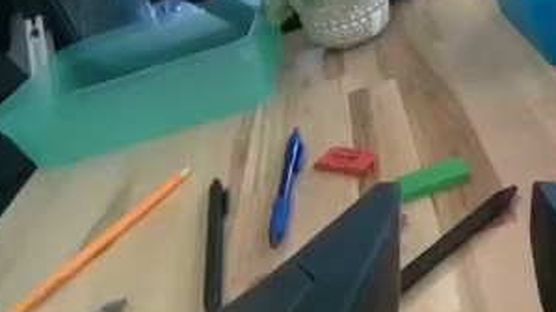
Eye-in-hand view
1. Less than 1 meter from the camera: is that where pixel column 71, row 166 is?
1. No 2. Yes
2.
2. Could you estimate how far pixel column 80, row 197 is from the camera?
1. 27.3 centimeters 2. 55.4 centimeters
2.
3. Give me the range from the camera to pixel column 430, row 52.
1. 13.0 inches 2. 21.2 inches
2.
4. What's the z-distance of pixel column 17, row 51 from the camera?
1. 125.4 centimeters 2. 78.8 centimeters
2.
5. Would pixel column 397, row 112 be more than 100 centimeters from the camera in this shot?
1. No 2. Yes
1.
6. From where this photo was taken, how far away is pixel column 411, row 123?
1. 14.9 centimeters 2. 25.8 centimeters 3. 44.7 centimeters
3.
